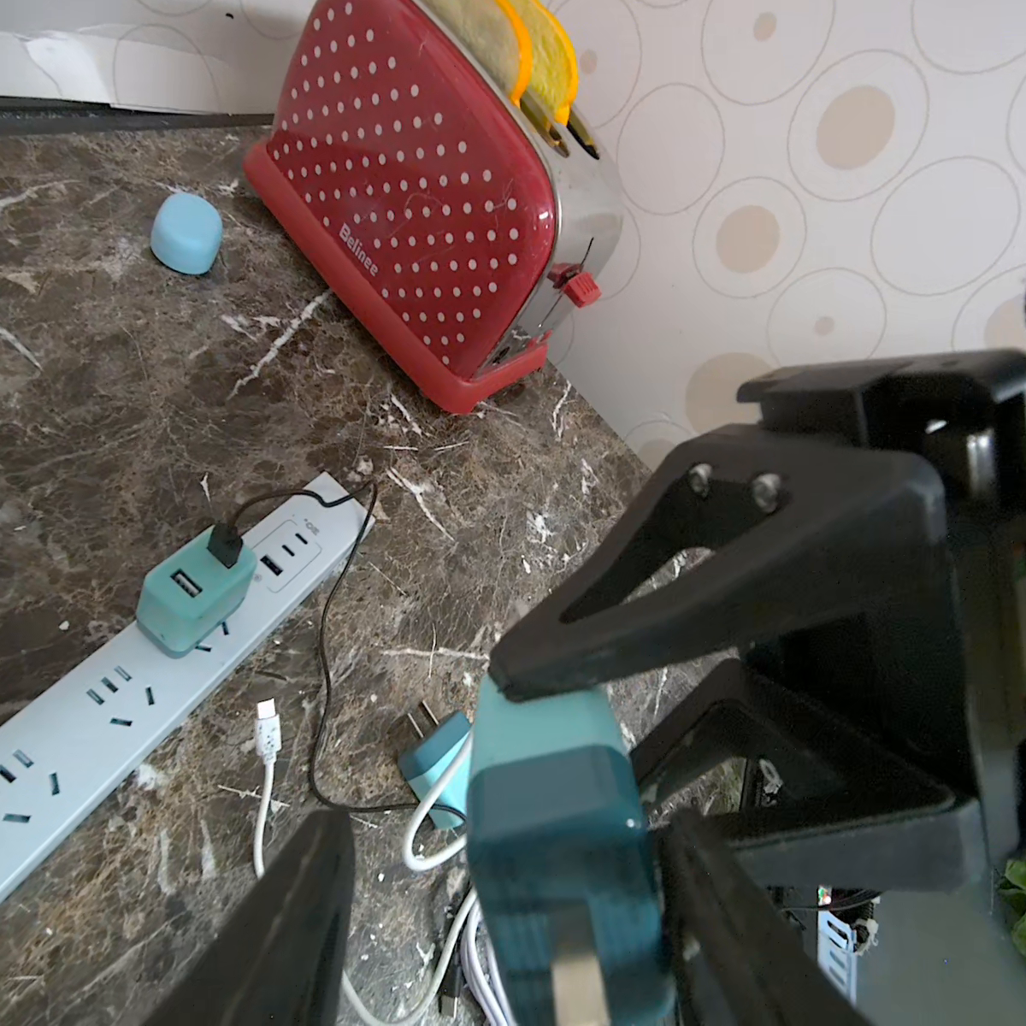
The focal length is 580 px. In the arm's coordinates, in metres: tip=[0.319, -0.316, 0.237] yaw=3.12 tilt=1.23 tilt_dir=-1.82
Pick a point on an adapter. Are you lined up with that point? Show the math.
Adapter: pixel (562, 853)
Going straight down, the gripper lands at: (501, 836)
Gap right in the image ≈ 0.000 m
Gap up in the image ≈ -0.005 m
Image right, in the arm's axes = (cos(yaw), sin(yaw)) = (cos(3.12), sin(3.12)) = (-1.000, 0.022)
Image up, in the arm's axes = (-sin(yaw), cos(yaw)) = (-0.022, -1.000)
Move = gap right · image right + gap up · image up = 0.000 · (-1.000, 0.022) + (-0.005) · (-0.022, -1.000) = (0.000, 0.005) m
New position = tip + move = (0.319, -0.316) + (0.000, 0.005) = (0.319, -0.311) m
Length of the move = √(0.000² + 0.005²) = 0.005 m
Lined up (within 0.02 m)? 0.005 < 0.02, so yes
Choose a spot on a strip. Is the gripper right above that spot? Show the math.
Strip: pixel (43, 763)
Going straight down, the gripper lands at: (501, 836)
Gap right in the image ≈ -0.083 m
Gap up in the image ≈ 0.048 m
Image right, in the arm's axes = (cos(yaw), sin(yaw)) = (cos(3.12), sin(3.12)) = (-1.000, 0.022)
Image up, in the arm's axes = (-sin(yaw), cos(yaw)) = (-0.022, -1.000)
Move = gap right · image right + gap up · image up = -0.083 · (-1.000, 0.022) + 0.048 · (-0.022, -1.000) = (0.082, -0.050) m
New position = tip + move = (0.319, -0.316) + (0.082, -0.050) = (0.401, -0.366) m
Length of the move = √(0.082² + (-0.050)²) = 0.096 m
Lined up (within 0.02 m)? 0.096 ≥ 0.02, so no
